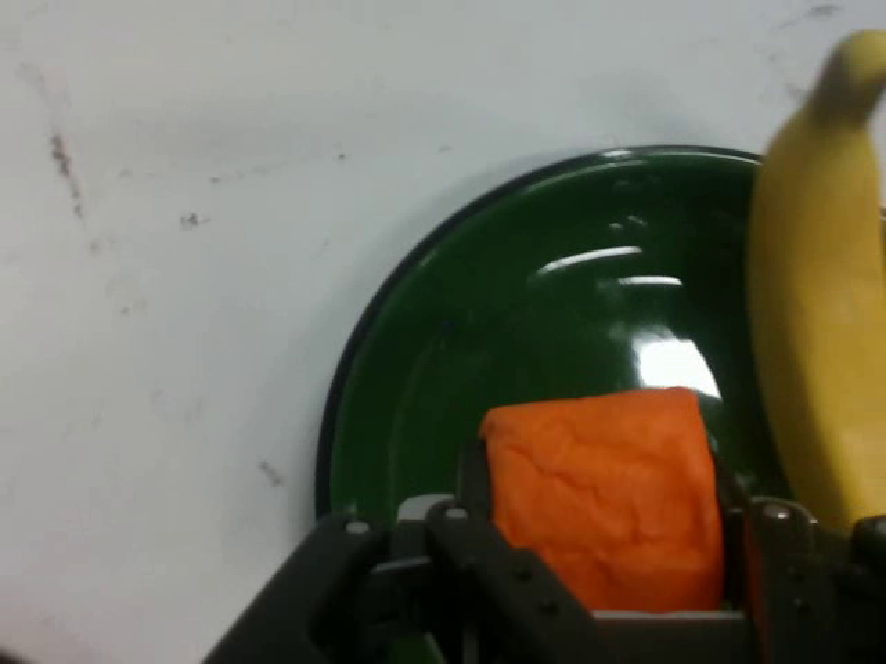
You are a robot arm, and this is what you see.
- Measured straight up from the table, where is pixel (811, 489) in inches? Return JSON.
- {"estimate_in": 1.3}
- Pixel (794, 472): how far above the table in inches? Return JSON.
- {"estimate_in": 1.0}
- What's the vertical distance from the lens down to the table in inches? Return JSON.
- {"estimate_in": 11.4}
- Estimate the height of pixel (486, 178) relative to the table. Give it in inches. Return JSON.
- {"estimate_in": 0.0}
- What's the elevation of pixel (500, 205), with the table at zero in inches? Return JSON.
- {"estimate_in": 1.3}
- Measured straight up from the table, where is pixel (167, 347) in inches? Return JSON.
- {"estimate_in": 0.0}
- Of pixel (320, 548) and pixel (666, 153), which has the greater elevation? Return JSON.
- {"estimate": "pixel (320, 548)"}
